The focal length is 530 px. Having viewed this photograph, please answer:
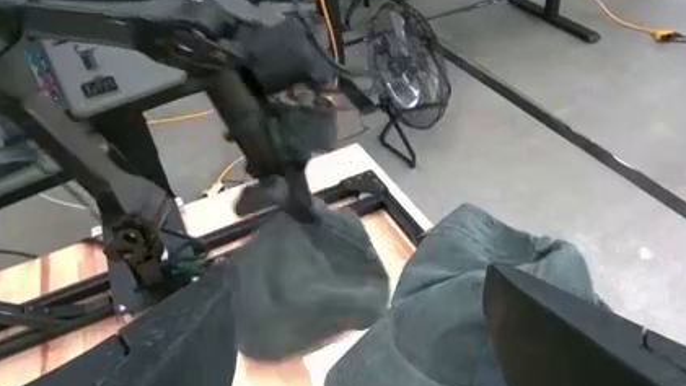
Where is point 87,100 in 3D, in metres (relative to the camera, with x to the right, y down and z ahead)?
(-0.469, -0.170, 0.942)

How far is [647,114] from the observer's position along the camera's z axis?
2.388 metres

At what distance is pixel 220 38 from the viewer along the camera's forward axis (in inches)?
19.85

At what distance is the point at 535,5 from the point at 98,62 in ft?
9.989

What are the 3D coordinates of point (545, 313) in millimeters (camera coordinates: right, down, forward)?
(31, 19, 83)

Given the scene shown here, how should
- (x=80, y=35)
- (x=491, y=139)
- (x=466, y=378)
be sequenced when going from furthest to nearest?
1. (x=491, y=139)
2. (x=80, y=35)
3. (x=466, y=378)

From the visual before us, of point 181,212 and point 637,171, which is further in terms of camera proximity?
point 637,171

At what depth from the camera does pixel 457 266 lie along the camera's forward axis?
0.420 m

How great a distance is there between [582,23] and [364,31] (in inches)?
50.99

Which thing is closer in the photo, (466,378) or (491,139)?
(466,378)

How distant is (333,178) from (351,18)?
289.2cm

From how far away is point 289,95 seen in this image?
54.9 centimetres

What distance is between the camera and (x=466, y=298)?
355 mm

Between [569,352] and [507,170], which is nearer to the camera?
[569,352]

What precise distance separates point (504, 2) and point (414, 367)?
140.03 inches

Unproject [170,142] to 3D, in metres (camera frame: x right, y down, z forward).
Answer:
(-0.903, -0.264, 2.714)

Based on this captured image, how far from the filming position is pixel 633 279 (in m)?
1.719

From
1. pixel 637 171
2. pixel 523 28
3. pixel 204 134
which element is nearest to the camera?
pixel 637 171

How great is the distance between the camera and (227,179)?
2421 millimetres

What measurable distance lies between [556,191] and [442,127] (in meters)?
0.632

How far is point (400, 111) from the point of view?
225.7 centimetres

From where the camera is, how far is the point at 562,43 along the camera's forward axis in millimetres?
2979

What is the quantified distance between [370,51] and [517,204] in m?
0.909
